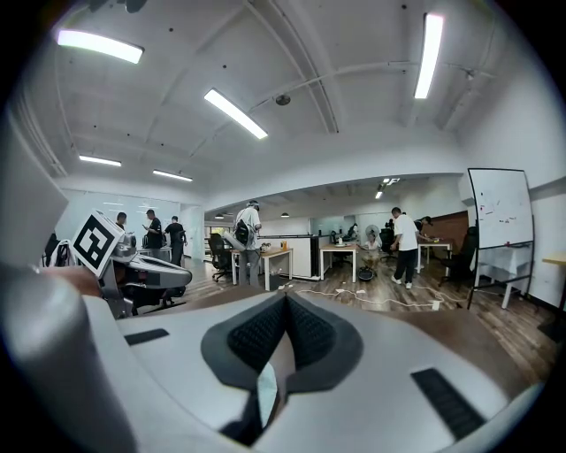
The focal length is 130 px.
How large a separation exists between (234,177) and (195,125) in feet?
6.61

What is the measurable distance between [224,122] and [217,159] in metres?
1.68

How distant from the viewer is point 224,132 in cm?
275.2

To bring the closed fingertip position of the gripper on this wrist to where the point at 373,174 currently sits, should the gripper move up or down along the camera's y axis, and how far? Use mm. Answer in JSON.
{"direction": "up", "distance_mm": 1088}

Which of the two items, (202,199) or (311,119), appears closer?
(311,119)

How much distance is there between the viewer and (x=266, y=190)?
137.28 inches

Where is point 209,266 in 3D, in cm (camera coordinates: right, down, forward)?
(-272.6, 138.1, 419.3)

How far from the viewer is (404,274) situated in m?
2.38

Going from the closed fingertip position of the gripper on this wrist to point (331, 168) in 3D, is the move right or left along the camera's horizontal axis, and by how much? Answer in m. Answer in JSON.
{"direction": "right", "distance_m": 0.966}

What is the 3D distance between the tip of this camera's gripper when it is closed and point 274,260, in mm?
3079

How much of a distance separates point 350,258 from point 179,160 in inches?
258.69

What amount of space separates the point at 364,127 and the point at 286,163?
79.83 inches

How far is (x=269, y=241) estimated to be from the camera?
10.690 feet

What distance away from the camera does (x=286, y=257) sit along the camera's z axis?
305.6 centimetres

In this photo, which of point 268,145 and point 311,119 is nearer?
point 311,119

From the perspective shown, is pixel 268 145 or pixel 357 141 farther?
pixel 268 145

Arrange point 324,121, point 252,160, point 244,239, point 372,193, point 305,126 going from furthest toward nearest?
point 372,193 → point 252,160 → point 305,126 → point 324,121 → point 244,239

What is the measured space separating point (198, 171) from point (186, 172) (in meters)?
0.51

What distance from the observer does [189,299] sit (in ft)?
5.92

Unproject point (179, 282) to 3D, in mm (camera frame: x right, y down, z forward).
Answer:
(-168, 86, 166)

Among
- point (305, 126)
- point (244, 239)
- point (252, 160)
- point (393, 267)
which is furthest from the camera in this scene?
point (252, 160)

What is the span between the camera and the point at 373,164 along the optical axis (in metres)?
2.25

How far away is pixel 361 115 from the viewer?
6.825 ft

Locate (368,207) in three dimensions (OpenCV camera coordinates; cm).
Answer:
(316.6, -77.6, 470.3)

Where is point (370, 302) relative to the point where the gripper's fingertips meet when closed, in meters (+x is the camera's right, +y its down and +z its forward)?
(1.237, 1.055, 1.531)

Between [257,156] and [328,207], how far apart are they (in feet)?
11.07

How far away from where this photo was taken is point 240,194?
3.99m
